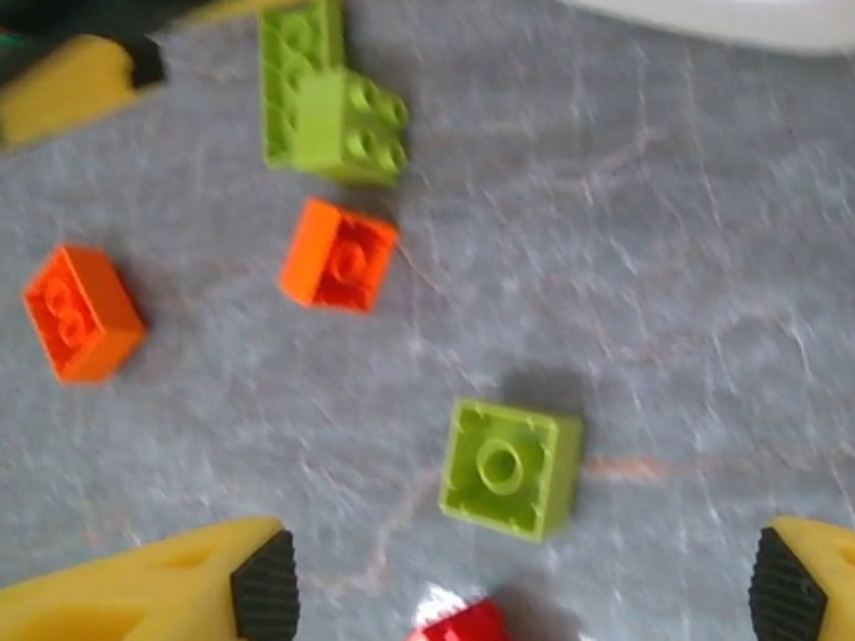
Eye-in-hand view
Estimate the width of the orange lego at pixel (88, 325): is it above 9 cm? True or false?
False
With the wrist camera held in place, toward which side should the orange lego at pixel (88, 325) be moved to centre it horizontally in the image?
Right
